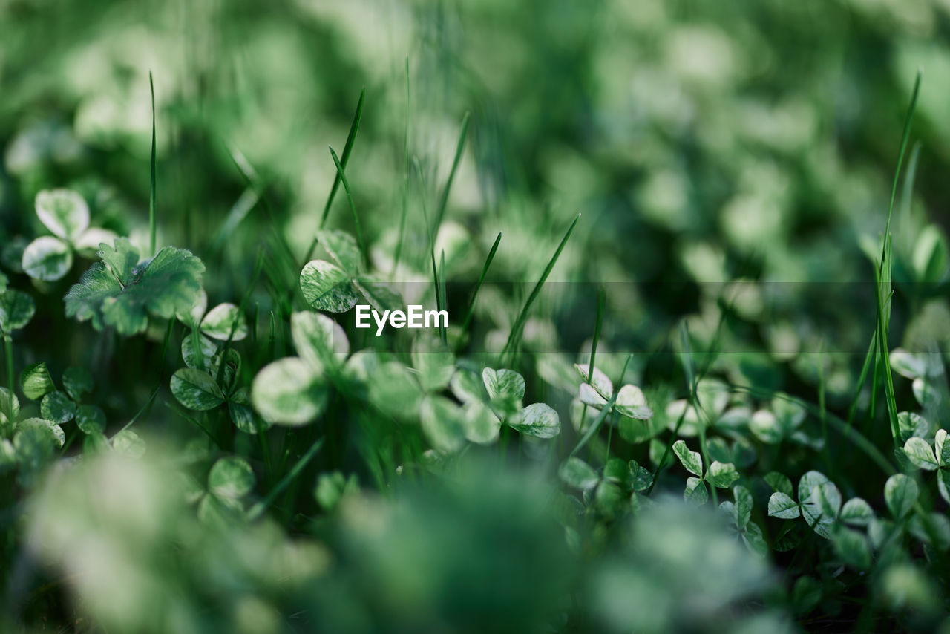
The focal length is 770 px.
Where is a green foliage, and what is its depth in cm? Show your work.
Location: (134, 287)
Edges: (65, 304), (203, 272)
Size in the image = √((203 − 65)² + (304 − 272)²) = 142 px
True size ≈ 3.3 cm
Distance from the camera = focal length × true size ÷ size in the image = 770 × 3.3 ÷ 142 = 17.9 cm
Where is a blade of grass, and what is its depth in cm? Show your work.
Location: (885, 273)
Edges: (894, 444), (919, 70)
Size in the image = √((919 − 894)² + (444 − 70)²) = 375 px
True size ≈ 9.8 cm
Distance from the camera = focal length × true size ÷ size in the image = 770 × 9.8 ÷ 375 = 20.1 cm
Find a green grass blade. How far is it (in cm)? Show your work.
Location: (152, 176)
Edges: (150, 71), (152, 256)
Size in the image = √((152 − 150)² + (256 − 71)²) = 185 px
True size ≈ 4.9 cm
Distance from the camera = focal length × true size ÷ size in the image = 770 × 4.9 ÷ 185 = 20.4 cm
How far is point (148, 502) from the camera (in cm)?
14.7
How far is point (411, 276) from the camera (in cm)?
22.8
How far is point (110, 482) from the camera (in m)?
0.15
